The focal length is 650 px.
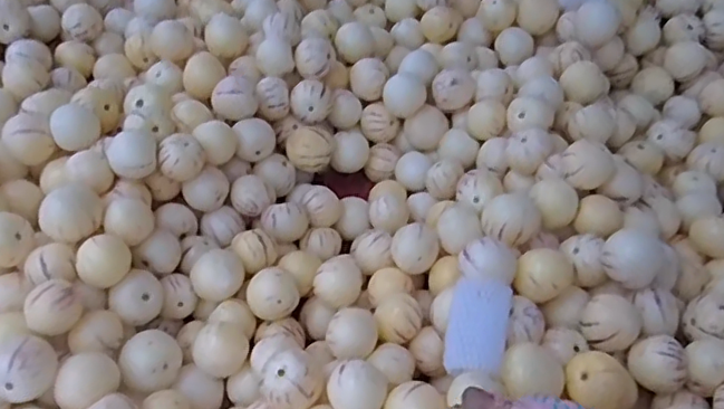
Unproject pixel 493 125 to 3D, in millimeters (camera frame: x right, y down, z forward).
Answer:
(155, -93, 762)

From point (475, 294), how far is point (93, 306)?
34.6 centimetres

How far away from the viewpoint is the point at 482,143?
0.77 meters

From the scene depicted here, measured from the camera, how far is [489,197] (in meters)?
0.65

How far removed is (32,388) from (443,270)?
37.3 centimetres

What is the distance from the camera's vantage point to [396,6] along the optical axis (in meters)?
0.96

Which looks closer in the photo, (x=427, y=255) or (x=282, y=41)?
(x=427, y=255)

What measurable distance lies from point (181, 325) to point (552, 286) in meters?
0.37

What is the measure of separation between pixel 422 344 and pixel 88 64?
55.7 cm

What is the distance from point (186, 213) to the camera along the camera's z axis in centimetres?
68.9

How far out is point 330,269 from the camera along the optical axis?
2.120 feet

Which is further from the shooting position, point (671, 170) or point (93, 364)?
point (671, 170)

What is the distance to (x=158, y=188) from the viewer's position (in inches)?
26.84

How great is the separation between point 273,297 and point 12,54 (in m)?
0.45

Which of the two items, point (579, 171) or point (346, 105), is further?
point (346, 105)

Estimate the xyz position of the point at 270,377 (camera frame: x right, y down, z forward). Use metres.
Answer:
(-0.076, 0.144, 0.538)

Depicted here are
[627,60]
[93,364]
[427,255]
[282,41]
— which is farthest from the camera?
[627,60]

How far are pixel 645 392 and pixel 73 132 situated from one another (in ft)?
1.99

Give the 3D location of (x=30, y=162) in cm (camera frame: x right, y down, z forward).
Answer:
(-34.4, -4.3, 66.7)

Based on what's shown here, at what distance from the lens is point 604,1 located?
82.2cm

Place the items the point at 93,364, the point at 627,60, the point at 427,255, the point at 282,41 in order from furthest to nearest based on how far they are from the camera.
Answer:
the point at 627,60, the point at 282,41, the point at 427,255, the point at 93,364

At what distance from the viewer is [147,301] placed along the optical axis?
0.60m

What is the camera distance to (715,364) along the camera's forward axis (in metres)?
0.54
